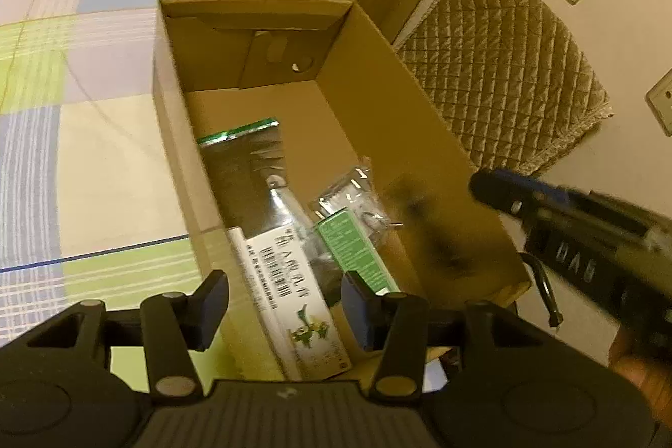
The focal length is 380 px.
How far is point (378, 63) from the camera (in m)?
0.362
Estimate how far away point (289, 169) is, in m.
0.397
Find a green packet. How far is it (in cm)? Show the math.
Position in the image: (345, 238)
Endpoints: (340, 268), (373, 247)
Span in the image = sqrt((373 - 340)**2 + (268 - 247)**2) = 39 px
Actual span ~ 3.0 cm
Distance = focal length * actual span / span in the image = 380 * 3.0 / 39 = 29.2 cm
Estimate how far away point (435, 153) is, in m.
0.320
